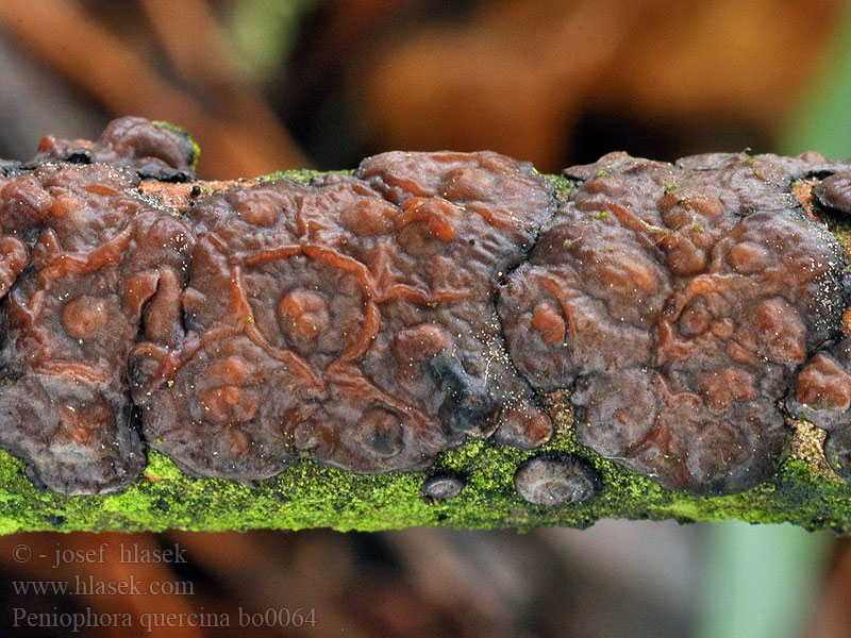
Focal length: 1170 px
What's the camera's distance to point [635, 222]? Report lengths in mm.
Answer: The depth is 65 mm.
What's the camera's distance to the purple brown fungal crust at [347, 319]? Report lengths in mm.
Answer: The depth is 64 mm.
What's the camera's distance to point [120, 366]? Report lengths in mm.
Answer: The depth is 64 mm.
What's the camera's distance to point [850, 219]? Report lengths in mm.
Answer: The depth is 65 mm.
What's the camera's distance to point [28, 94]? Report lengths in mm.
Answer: The depth is 95 mm.
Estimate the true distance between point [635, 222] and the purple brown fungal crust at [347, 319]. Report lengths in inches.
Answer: Approximately 0.7 in.
